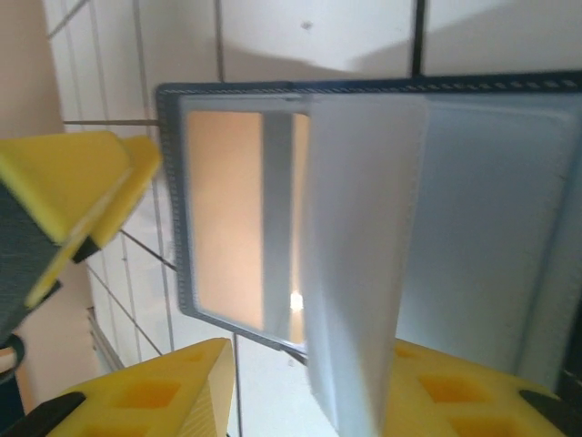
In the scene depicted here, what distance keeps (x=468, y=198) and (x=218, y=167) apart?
0.087 meters

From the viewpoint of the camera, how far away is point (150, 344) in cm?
34.3

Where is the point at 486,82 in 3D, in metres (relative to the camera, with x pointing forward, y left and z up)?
(0.082, -0.045, 0.032)

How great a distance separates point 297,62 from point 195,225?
0.076 meters

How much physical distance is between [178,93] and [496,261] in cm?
12.1

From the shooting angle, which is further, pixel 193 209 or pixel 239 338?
pixel 239 338

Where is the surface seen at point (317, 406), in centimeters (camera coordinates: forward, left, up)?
(15.4, -1.2, -8.0)

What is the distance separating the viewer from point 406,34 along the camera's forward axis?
0.095 metres

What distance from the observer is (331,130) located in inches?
4.01

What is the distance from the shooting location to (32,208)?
0.104 m

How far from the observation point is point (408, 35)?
0.309 feet

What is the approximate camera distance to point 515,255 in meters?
0.084

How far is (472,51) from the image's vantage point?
8.3 centimetres

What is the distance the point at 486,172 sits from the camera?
86mm

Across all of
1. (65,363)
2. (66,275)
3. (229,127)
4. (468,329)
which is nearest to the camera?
(468,329)

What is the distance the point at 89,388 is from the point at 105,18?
0.295 m

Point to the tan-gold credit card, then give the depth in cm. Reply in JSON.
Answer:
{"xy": [227, 218], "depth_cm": 14.0}
